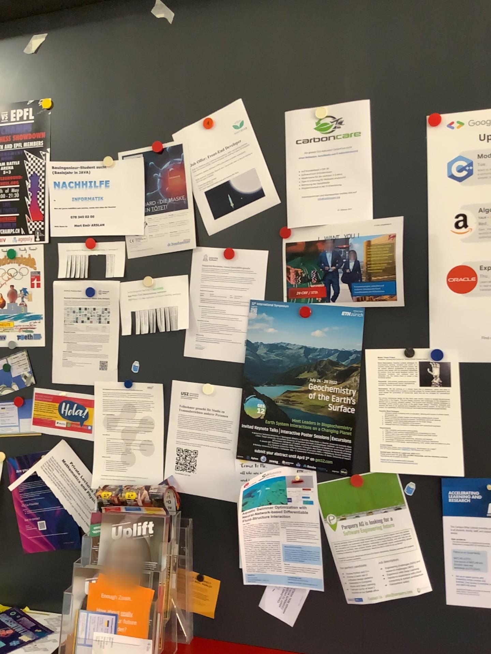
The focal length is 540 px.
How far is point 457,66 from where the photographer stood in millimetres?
1277

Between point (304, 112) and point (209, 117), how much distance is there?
0.84 ft

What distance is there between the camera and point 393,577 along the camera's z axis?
50.7 inches

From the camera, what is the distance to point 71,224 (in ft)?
5.14

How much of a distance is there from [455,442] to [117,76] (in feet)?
4.30

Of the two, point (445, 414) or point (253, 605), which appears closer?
point (445, 414)

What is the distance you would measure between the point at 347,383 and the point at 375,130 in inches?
24.5

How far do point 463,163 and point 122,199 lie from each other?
2.90 ft

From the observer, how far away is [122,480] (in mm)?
1512

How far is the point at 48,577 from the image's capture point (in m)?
1.57

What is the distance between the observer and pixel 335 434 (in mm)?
1351

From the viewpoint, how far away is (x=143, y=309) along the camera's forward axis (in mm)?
1500

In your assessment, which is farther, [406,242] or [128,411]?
[128,411]

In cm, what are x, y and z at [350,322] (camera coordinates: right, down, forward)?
(26, 1, 133)

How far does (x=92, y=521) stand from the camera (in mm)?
1504

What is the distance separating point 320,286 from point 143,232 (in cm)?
51

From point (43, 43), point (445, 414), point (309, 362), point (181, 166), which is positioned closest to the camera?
point (445, 414)

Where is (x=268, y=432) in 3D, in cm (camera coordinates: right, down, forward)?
(6, 29, 139)

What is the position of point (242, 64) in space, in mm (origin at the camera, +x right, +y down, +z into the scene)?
(-4, -670, 1425)

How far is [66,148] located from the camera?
158 centimetres

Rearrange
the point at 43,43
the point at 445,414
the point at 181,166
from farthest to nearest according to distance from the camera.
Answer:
1. the point at 43,43
2. the point at 181,166
3. the point at 445,414

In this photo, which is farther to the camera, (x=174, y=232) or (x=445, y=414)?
(x=174, y=232)

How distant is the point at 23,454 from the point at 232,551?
26.9 inches
